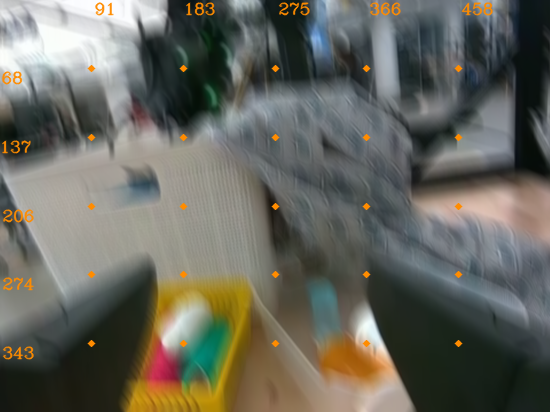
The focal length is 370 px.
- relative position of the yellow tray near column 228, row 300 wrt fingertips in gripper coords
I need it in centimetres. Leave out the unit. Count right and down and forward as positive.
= -1.2, +17.3, +24.5
